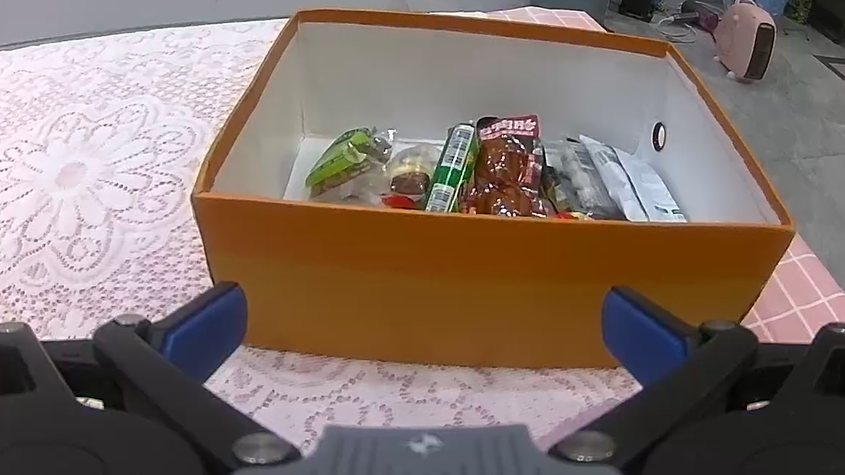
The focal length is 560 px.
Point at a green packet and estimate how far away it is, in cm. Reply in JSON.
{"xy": [354, 150], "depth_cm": 36.6}
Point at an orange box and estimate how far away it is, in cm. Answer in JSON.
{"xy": [333, 280], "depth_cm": 25.3}
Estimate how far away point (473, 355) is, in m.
0.284
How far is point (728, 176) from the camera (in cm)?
29.3
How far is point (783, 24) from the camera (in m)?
2.031
